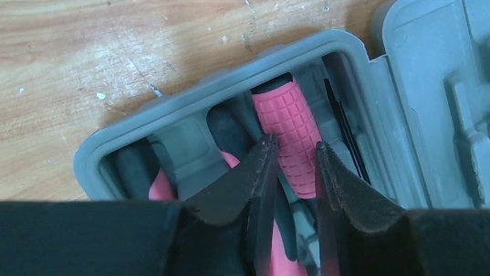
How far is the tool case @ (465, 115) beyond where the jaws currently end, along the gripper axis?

1.3 in.

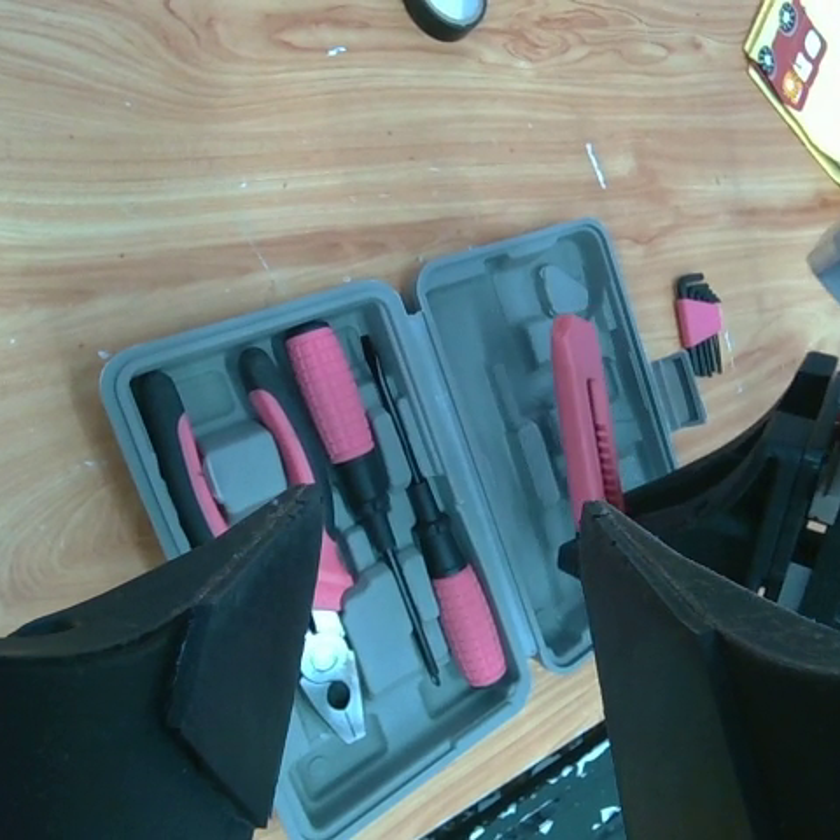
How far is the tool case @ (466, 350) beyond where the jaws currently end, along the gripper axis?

6.1 in.

